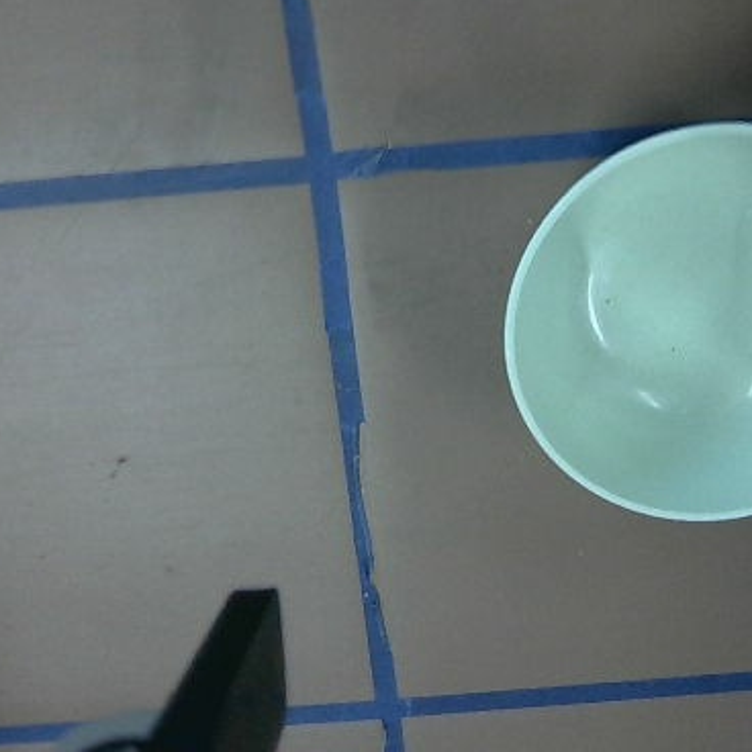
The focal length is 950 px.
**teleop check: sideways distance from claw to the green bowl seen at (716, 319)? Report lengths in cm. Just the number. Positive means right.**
7.1

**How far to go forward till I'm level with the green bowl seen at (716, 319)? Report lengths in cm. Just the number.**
20.1

